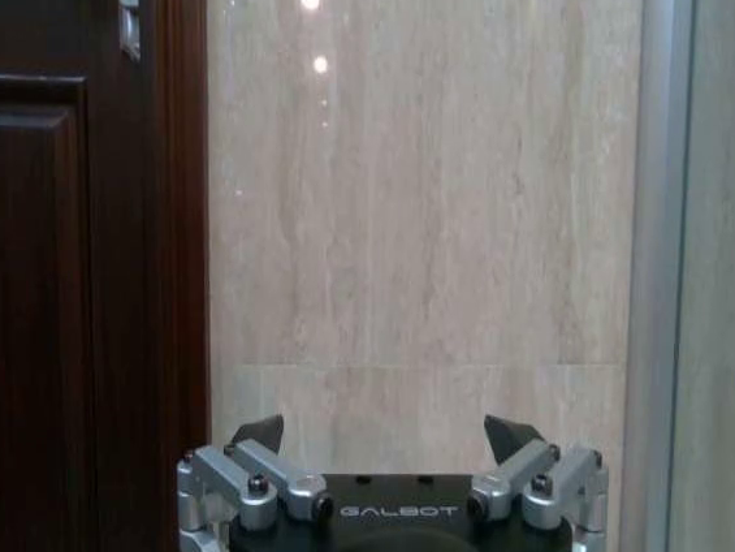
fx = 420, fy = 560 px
### how far is it the surface at x=625, y=306 to the surface at x=727, y=292
~14 cm

### If you stretched a string from the surface at x=13, y=126 straight to the surface at x=638, y=477, how long would it be?
~86 cm

### Give me the range from the camera to the surface at x=727, y=292.
~53 cm

### Estimate the camera's range to the surface at x=13, y=126.
~56 cm

